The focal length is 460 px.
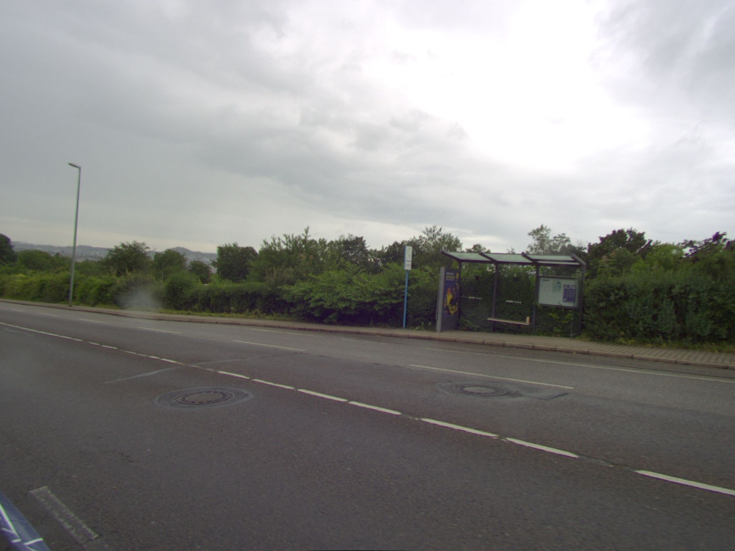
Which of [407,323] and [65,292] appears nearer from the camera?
[407,323]

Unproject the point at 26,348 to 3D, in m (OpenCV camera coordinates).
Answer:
(-6.48, 1.34, 8.59)

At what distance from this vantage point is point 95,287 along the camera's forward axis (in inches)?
1305

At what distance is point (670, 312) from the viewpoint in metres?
13.7

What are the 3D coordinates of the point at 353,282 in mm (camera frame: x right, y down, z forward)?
(-644, 297, 20035)

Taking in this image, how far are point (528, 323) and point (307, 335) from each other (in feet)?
26.6

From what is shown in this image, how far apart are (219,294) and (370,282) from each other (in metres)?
10.2

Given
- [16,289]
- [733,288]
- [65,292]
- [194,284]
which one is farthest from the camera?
[16,289]

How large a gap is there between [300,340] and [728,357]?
10471mm

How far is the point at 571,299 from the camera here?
15.6m

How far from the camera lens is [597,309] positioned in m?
14.9

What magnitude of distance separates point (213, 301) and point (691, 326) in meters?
21.2

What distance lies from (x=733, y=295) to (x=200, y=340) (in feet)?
46.8

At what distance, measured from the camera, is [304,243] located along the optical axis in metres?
28.6

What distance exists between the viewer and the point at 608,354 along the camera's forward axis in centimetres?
1213

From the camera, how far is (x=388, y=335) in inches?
589

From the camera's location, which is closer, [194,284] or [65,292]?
[194,284]

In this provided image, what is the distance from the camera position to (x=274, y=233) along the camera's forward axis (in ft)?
96.2

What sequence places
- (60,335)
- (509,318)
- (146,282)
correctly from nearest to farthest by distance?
(60,335) < (509,318) < (146,282)

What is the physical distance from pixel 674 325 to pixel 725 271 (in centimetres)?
202

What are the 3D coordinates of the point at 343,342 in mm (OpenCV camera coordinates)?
(-626, 1682, 11888)

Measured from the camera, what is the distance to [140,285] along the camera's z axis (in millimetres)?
29822
